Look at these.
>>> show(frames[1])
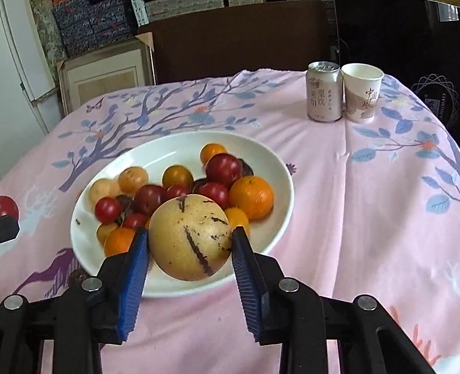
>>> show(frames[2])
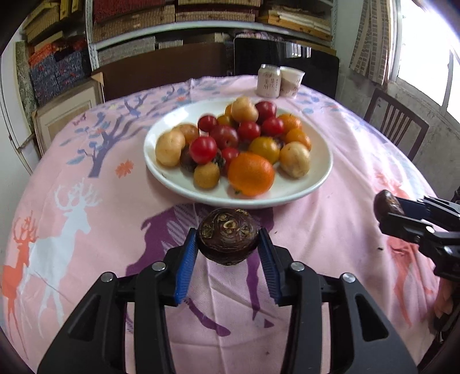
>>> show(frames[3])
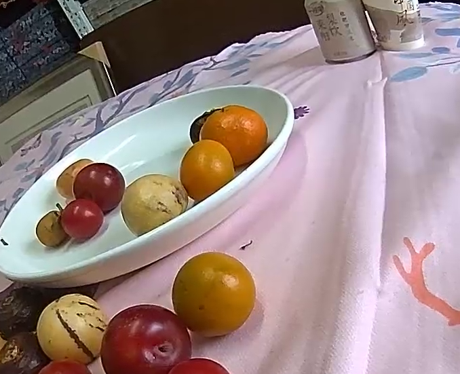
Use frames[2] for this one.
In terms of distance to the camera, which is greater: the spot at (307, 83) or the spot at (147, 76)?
The spot at (307, 83).
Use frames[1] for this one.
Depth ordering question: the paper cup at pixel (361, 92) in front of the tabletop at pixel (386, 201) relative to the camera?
No.
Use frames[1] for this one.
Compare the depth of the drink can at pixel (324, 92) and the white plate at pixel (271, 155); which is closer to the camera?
The white plate.
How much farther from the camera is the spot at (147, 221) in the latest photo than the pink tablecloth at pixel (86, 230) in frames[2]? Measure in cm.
8.2 centimetres.
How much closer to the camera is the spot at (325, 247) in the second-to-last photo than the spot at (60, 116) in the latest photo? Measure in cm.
124.0 centimetres.
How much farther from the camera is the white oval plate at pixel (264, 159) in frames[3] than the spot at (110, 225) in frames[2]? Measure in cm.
7.2 centimetres.
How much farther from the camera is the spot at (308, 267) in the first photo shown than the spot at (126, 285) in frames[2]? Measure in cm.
17.6 centimetres.
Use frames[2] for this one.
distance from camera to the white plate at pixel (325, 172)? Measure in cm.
18.0 centimetres.
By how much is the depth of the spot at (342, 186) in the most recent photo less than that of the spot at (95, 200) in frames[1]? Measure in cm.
4.8 centimetres.
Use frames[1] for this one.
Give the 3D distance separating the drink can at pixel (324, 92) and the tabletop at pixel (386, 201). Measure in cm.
20.7 centimetres.
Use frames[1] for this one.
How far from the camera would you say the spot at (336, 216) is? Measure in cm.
28.1 centimetres.
